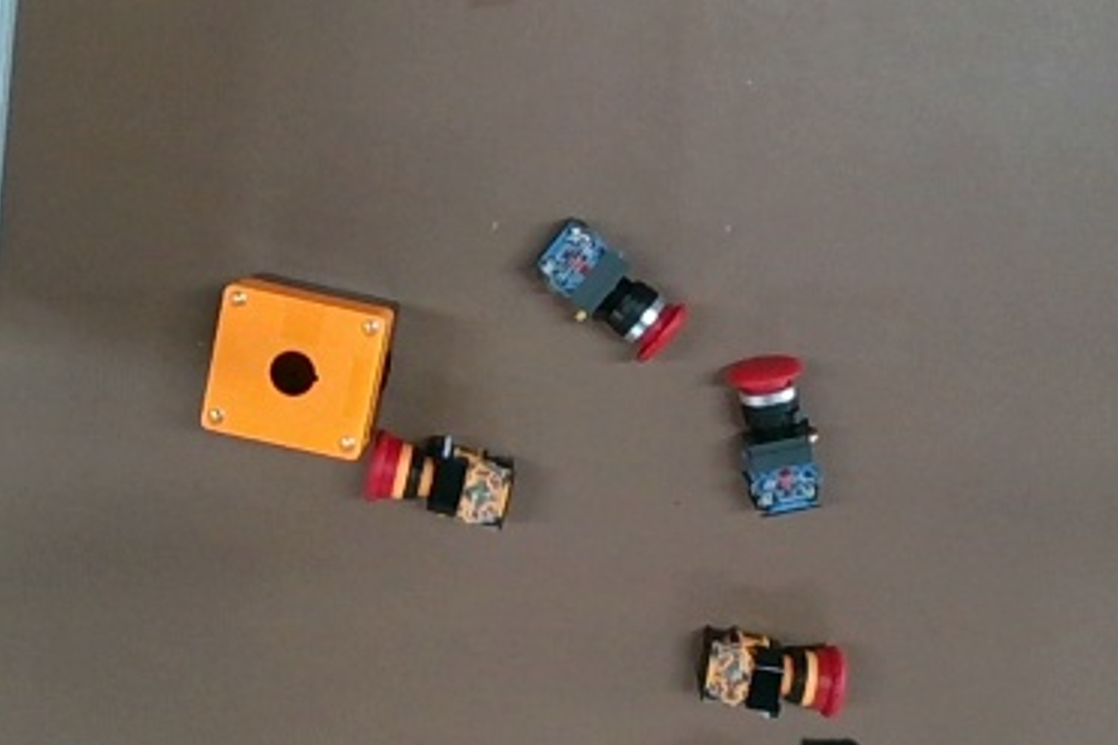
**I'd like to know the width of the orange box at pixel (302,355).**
I'd put it at 8.0 centimeters.

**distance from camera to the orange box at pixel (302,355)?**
About 55.7 centimeters from the camera.

